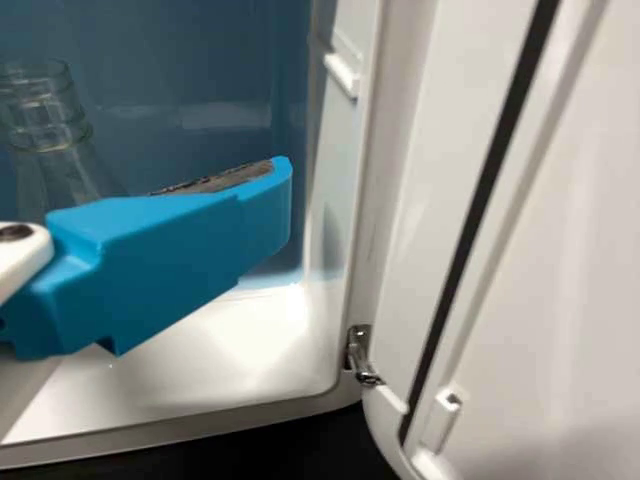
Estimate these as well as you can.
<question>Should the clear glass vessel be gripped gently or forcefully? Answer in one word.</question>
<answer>Gently</answer>
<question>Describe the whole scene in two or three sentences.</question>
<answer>A blue gripper finger reaches into an open white compartment with a blue-looking interior and a glossy white floor. A clear glass vessel with a narrow neck stands on the left, partly hidden behind the gripper. On the right is a white hinged door that is swung open, with a dark strip running along it.</answer>
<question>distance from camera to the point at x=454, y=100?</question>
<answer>around 13.0 centimeters</answer>
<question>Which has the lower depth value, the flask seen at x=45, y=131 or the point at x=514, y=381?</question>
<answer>the point at x=514, y=381</answer>
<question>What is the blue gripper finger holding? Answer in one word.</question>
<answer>Nothing</answer>
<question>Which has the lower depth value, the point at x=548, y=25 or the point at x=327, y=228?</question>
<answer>the point at x=548, y=25</answer>
